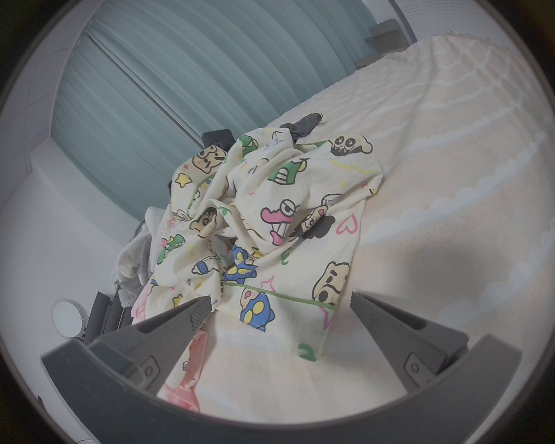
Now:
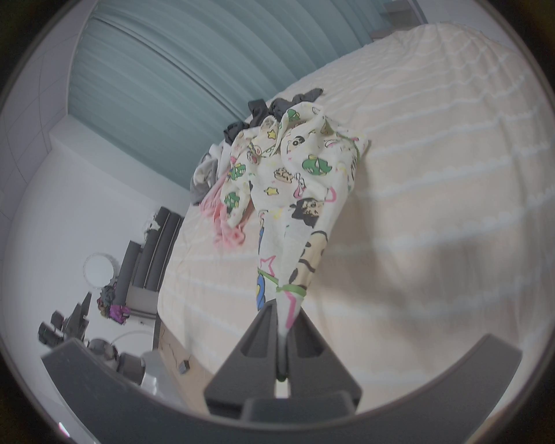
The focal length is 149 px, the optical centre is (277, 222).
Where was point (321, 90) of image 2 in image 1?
[319, 116]
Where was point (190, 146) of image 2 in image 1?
[163, 188]
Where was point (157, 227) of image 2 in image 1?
[128, 278]
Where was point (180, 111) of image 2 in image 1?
[152, 149]
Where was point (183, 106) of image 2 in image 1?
[155, 144]
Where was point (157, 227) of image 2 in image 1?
[127, 278]
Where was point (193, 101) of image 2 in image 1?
[165, 138]
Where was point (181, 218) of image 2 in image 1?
hidden
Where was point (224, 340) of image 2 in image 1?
out of view
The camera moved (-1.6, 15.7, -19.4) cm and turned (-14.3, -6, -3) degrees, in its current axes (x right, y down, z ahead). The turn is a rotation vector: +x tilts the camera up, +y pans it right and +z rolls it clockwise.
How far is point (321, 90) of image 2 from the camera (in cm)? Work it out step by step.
In image 1: (319, 116)
Lens distortion: too large to triangulate
Depth by eye ≈ 41.6 cm
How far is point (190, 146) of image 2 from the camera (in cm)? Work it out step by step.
In image 1: (163, 188)
Lens distortion: too large to triangulate
Depth by eye ≈ 153.5 cm
